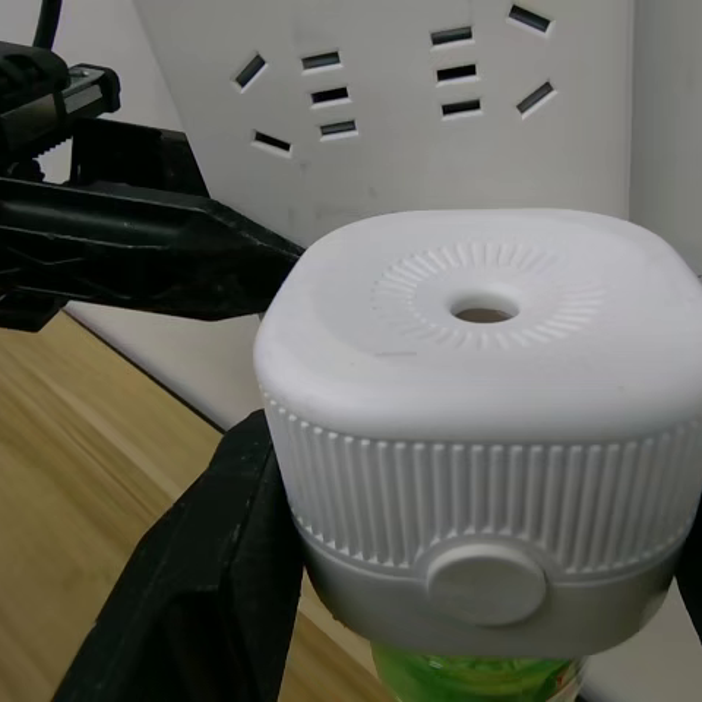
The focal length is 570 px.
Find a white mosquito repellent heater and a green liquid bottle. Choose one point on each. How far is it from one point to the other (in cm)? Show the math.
White mosquito repellent heater: at (495, 383), depth: about 5.8 cm
Green liquid bottle: at (414, 676), depth: about 8.6 cm
Offset in the image plane: about 4.7 cm
Depth offset = 8.6 - 5.8 = 2.8 cm
Straight-line distance = sqrt(offset in the image plane^2 + depth offset^2) = sqrt(4.7^2 + 2.8^2) = 5.5 cm
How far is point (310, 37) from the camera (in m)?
0.10
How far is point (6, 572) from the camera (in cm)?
33.8
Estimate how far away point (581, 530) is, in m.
0.06
